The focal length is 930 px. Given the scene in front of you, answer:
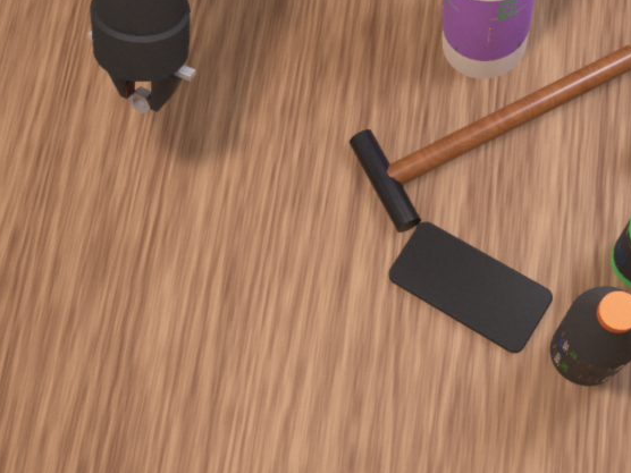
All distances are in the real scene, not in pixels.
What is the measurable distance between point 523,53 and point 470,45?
0.091 meters

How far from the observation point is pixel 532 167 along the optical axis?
3.120 feet

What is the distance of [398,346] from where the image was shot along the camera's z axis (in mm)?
915

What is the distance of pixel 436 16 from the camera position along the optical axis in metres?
1.015

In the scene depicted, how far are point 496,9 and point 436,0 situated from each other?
17.8cm

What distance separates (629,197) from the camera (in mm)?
929

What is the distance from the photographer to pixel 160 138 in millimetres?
1015

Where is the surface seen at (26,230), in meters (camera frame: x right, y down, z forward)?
(-0.315, -0.006, 1.003)

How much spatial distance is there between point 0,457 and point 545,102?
0.658 meters

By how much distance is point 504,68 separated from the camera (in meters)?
0.973

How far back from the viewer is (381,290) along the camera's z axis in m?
0.933

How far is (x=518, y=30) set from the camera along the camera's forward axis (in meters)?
0.907

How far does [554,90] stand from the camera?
945 millimetres

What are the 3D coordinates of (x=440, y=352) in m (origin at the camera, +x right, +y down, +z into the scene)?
(0.122, 0.112, 0.908)

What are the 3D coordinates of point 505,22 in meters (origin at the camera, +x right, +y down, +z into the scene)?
(0.178, -0.201, 0.878)
